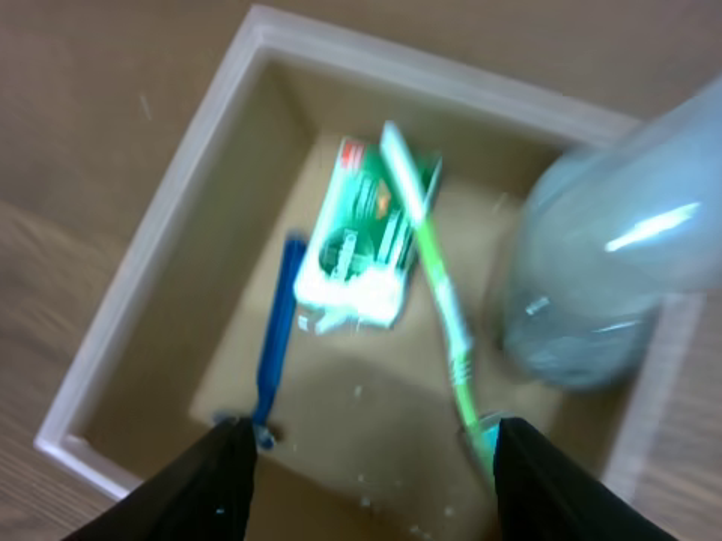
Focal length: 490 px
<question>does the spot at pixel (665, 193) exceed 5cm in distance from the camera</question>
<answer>yes</answer>
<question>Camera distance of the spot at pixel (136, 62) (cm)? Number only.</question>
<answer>33.8</answer>
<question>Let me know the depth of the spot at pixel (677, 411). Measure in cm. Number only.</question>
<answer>24.2</answer>
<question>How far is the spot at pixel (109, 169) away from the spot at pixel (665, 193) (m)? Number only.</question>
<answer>0.326</answer>
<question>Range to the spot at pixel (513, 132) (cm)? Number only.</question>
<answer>19.5</answer>
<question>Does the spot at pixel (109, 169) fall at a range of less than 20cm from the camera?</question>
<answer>no</answer>
